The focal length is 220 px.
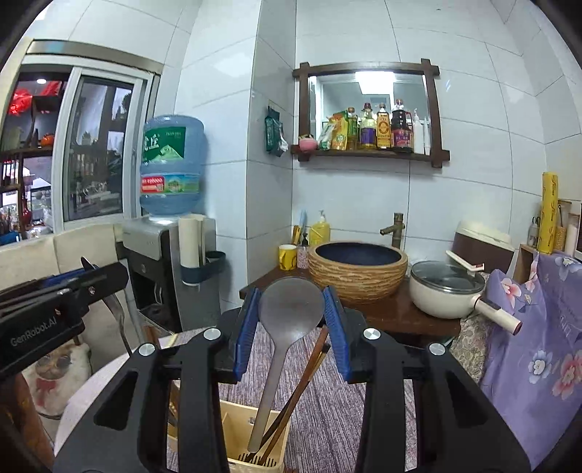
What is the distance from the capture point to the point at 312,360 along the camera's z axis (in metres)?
0.175

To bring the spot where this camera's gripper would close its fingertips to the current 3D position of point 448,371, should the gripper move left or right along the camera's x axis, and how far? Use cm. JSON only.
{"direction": "right", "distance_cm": 5.3}

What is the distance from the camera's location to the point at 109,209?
2.469 ft

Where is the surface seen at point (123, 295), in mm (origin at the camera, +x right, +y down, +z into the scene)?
(-774, 280, 784)

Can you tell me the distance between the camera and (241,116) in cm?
76.3

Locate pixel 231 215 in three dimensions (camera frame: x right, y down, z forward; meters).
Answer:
(-0.236, -0.077, 0.854)

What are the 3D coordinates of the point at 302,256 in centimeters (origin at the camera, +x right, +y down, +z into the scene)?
(5.1, 10.1, 104.3)

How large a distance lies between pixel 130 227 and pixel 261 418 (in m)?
0.892

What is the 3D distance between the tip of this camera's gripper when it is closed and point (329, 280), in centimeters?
60.6

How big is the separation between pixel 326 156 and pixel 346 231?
0.388 meters

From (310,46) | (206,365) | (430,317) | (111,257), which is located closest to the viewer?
(206,365)

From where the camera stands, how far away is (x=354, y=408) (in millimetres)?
304

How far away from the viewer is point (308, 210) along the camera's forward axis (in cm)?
114.8

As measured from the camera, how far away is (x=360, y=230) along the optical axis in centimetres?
105.6

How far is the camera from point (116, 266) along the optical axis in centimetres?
11.2

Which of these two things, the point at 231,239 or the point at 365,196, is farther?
the point at 365,196

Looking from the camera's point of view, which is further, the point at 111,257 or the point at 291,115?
the point at 291,115

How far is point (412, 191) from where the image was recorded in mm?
922

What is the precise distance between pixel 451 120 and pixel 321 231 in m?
0.874

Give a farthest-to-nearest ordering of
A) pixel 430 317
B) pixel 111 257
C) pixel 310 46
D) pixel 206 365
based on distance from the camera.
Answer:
pixel 310 46
pixel 111 257
pixel 430 317
pixel 206 365

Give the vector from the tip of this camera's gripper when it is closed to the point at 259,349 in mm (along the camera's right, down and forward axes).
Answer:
(-79, 237, 351)

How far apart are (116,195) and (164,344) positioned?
74.2cm

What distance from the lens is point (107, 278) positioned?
101 millimetres

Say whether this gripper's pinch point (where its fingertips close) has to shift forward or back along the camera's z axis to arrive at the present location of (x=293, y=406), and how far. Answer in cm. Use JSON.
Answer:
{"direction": "forward", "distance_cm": 3.6}

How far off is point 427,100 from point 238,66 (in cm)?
87.4

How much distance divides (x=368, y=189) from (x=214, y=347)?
1047mm
